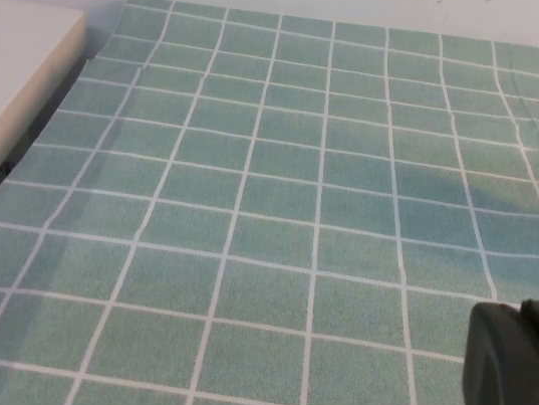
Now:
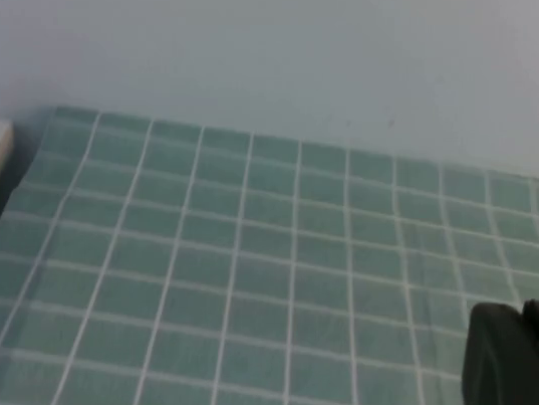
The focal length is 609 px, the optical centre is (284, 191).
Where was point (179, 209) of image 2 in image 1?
[261, 81]
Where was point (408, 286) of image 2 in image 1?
[523, 149]
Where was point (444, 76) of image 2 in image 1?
out of view
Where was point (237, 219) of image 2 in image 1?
[324, 91]
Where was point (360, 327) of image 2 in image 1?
[474, 181]
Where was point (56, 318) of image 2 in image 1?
[138, 163]
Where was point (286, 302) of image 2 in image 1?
[387, 159]
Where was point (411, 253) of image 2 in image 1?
[522, 122]
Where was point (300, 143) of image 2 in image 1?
[387, 29]
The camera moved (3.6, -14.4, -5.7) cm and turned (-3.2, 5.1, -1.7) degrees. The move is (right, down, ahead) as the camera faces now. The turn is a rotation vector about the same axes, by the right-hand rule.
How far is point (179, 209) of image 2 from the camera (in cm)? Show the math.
Match in image 1: (261, 81)
Lens distortion: small
Without the rotation = (261, 81) rotated by (3.2, -5.1, 1.7) degrees = (210, 43)
Shift in y = 43 - 209 = -166 px
Pixels from centre = 43 - 191 = -148 px
Depth = (focal length * move down - pixels from centre * move ahead) / shift = (609 * (-14.4) - (-148) * (-5.7)) / (-166) = (-8769.6 - 843.6) / (-166) = -9613.2 / (-166) = 57.9 cm
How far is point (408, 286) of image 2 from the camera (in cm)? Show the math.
Match in image 1: (523, 149)
Lens distortion: small
Without the rotation = (523, 149) rotated by (3.2, -5.1, 1.7) degrees = (465, 123)
Shift in y = 123 - 286 = -163 px
Pixels from centre = 123 - 191 = -68 px
Depth = (focal length * move down - pixels from centre * move ahead) / shift = (609 * (-14.4) - (-68) * (-5.7)) / (-163) = (-8769.6 - 387.6) / (-163) = -9157.2 / (-163) = 56.2 cm
